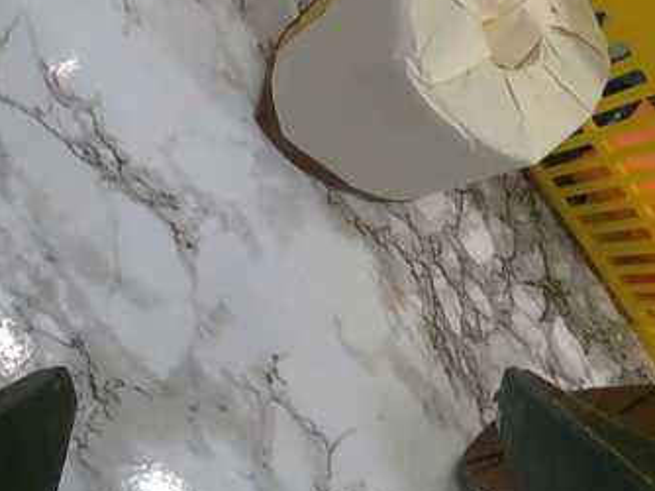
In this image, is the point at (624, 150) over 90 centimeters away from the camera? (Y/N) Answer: N
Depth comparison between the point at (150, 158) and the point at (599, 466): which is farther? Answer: the point at (150, 158)
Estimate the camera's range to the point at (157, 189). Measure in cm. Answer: 34 centimeters
